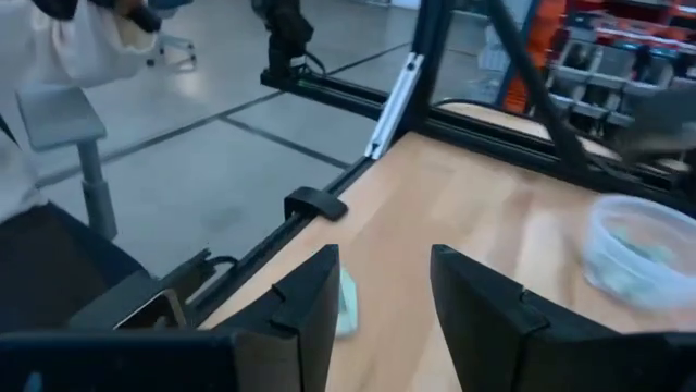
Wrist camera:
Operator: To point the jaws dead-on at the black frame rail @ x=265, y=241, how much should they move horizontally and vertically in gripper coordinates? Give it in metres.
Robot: Left: 0.084 m, down: 0.087 m
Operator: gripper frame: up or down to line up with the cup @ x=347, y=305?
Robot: Down
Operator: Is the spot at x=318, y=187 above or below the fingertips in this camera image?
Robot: Above
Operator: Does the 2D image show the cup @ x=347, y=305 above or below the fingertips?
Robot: Below
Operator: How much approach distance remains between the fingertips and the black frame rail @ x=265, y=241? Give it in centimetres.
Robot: Roughly 17.8 cm
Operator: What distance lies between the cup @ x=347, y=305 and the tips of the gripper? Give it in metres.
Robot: Roughly 0.157 m
